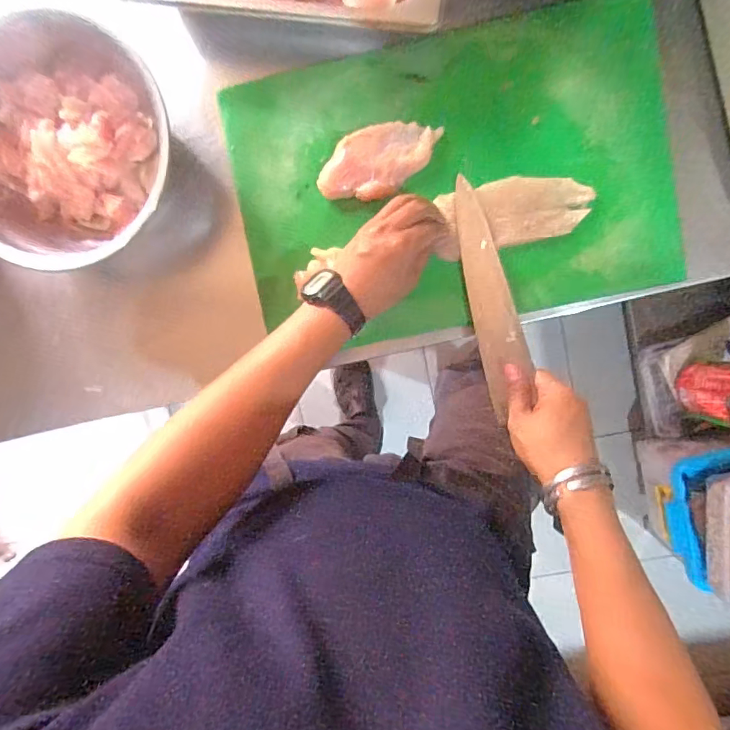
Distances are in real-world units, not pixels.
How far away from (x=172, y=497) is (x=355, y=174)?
355mm

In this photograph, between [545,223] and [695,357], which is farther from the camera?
[695,357]

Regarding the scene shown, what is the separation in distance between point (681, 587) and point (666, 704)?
123.8cm

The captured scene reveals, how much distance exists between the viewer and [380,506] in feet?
1.576

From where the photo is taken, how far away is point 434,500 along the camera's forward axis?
1.729ft

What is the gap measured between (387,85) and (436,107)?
56 millimetres

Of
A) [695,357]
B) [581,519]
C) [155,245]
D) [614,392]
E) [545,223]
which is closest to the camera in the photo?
[581,519]

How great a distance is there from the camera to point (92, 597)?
29.2 cm

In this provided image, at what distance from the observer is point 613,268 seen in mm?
506

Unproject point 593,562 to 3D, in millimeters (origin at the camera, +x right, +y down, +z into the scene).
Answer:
(196, 169, 412)

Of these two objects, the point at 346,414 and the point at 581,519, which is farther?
the point at 346,414

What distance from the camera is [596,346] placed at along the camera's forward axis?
1316 mm

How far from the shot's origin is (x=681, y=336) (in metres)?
1.130

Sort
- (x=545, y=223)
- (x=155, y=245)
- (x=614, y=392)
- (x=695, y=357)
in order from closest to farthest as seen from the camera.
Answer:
(x=545, y=223) < (x=155, y=245) < (x=695, y=357) < (x=614, y=392)

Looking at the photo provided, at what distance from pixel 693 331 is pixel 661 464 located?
0.319m

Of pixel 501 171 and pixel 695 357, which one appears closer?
pixel 501 171

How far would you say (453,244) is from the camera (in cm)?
51.5

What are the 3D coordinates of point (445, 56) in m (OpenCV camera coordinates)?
(0.083, -0.316, 0.495)

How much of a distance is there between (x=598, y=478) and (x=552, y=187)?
11.50 inches

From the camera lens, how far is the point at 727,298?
107.3cm

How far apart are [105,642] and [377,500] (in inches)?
10.35

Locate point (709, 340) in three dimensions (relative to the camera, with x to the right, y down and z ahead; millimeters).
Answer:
(795, -56, 1108)

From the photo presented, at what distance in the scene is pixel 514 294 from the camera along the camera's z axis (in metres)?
0.505
